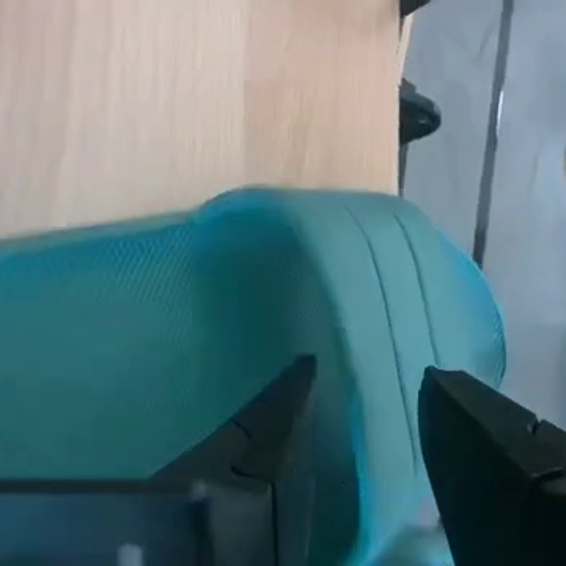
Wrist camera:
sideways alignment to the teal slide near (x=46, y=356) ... 7.0 centimeters left.
